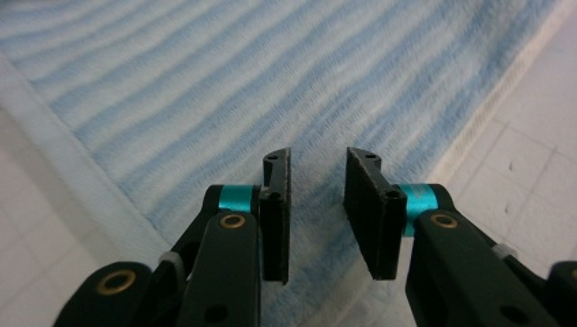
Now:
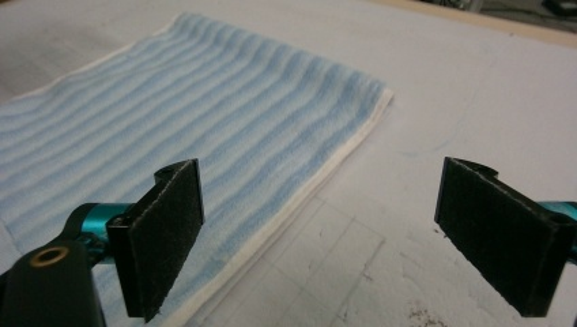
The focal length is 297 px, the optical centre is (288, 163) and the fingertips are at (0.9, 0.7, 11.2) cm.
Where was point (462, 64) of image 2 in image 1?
out of view
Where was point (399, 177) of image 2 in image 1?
out of view
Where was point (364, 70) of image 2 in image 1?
out of view
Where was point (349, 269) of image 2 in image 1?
[566, 216]
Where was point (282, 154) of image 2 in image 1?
[441, 59]
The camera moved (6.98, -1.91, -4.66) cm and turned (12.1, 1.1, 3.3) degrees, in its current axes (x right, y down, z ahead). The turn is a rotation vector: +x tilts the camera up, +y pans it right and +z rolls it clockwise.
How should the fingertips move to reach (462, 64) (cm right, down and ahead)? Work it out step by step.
Match in image 1: out of view, so can't triangulate
Estimated depth ≈ 25.6 cm
Right of the camera = (x - centre x) × depth / focal length = (462 - 288) × 25.6 / 297 = 15.0 cm
Down from the camera = (y - centre y) × depth / focal length = (64 - 163) × 25.6 / 297 = -8.5 cm
From the fingertips = (right, down, depth) - fingertips = (15.0, -8.5, 25.6) - (0.9, 0.7, 11.2) = (14.1, -9.2, 14.4) cm
Between the fingers? no
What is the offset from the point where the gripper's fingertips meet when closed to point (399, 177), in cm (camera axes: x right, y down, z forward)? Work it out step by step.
Match in image 1: out of view, so can't triangulate
Estimated depth ≈ 18.4 cm
Right of the camera = (x - centre x) × depth / focal length = (399 - 288) × 18.4 / 297 = 6.9 cm
Down from the camera = (y - centre y) × depth / focal length = (177 - 163) × 18.4 / 297 = 0.9 cm
From the fingertips = (right, down, depth) - fingertips = (6.9, 0.9, 18.4) - (0.9, 0.7, 11.2) = (6.0, 0.2, 7.2) cm
Between the fingers? no
